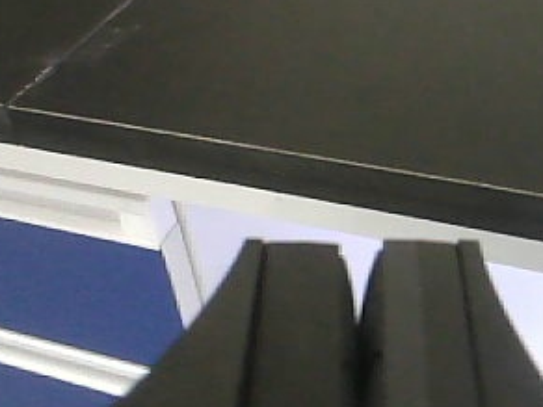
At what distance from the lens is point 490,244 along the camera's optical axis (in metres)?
0.364

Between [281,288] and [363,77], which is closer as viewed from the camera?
[281,288]

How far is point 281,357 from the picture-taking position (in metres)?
0.096

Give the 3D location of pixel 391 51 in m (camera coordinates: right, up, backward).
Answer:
(0.056, 0.071, -0.423)

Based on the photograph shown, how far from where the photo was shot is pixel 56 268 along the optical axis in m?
0.570

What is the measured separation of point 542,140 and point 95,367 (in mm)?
371

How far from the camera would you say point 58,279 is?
57.7cm

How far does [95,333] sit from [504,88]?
0.324 m

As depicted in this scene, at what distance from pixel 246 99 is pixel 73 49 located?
0.115 meters

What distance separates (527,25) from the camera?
0.421 metres

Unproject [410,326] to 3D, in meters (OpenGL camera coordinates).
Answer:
(0.014, -0.013, -0.096)

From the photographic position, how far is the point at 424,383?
88 mm

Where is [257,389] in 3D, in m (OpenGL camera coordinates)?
(-0.001, -0.018, -0.092)

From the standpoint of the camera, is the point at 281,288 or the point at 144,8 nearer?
the point at 281,288

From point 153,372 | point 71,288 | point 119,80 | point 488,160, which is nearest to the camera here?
point 153,372

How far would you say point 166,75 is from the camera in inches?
17.38

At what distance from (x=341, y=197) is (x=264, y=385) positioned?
29.2cm

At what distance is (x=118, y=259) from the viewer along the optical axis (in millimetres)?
536

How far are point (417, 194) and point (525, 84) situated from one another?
7.4cm

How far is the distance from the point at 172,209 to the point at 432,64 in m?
0.172

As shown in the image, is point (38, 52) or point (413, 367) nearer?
point (413, 367)

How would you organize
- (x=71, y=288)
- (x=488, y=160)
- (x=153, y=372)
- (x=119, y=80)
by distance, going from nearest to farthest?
1. (x=153, y=372)
2. (x=488, y=160)
3. (x=119, y=80)
4. (x=71, y=288)

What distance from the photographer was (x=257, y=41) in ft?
1.477
